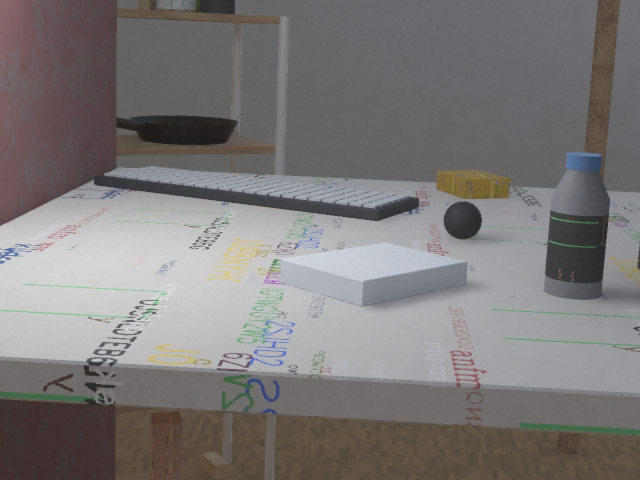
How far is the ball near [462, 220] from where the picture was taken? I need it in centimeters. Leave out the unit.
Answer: 114.8
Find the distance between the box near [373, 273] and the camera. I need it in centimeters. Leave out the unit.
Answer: 88.6
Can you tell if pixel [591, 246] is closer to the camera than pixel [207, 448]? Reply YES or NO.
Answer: YES
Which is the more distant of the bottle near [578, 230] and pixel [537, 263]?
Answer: pixel [537, 263]
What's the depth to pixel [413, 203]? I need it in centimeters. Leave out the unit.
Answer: 135.7
